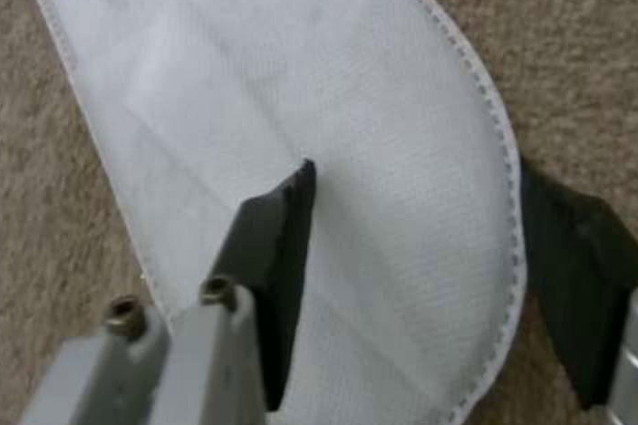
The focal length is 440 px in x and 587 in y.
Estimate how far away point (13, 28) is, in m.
0.18
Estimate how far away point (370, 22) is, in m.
0.14
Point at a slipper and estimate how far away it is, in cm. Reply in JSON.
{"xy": [301, 72], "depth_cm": 14.0}
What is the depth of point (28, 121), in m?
0.17
